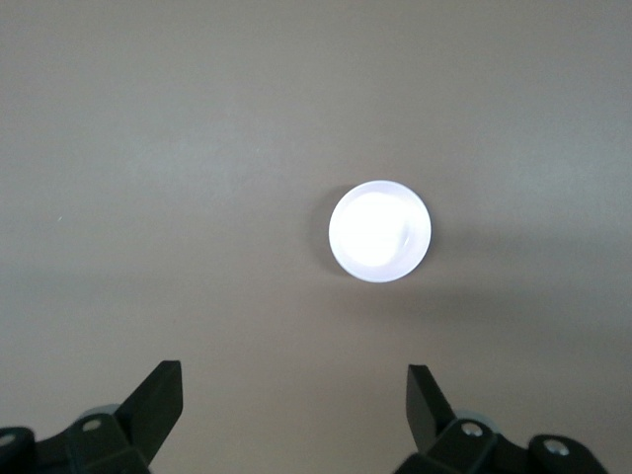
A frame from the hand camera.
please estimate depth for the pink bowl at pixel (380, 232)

~487 mm.

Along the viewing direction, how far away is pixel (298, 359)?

~517 mm.

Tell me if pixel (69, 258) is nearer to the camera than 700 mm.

Yes.

